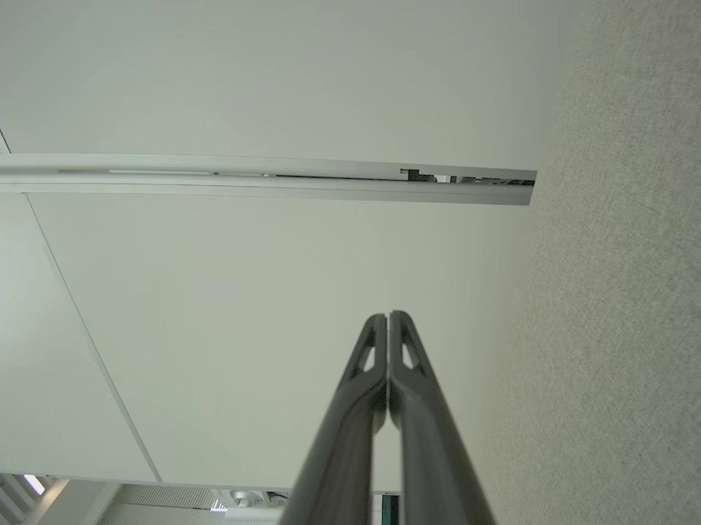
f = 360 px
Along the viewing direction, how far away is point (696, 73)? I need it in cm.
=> 15.0 cm
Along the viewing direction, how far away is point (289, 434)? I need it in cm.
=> 83.9 cm
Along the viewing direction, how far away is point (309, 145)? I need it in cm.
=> 53.0 cm
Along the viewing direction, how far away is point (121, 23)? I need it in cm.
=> 48.8 cm
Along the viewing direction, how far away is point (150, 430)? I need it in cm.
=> 87.8 cm
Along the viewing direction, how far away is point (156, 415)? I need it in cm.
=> 84.5 cm
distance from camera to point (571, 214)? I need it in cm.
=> 27.4 cm
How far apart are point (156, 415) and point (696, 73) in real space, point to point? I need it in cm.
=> 101.7 cm
